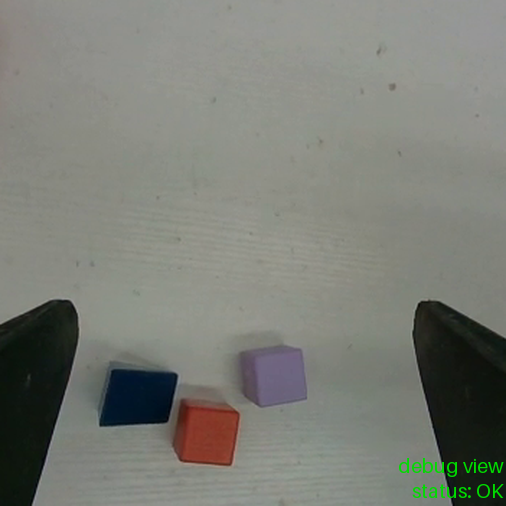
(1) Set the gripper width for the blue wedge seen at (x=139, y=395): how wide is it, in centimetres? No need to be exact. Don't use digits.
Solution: Three centimetres.
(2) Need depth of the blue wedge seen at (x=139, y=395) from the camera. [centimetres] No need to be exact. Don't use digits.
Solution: Thirty centimetres.
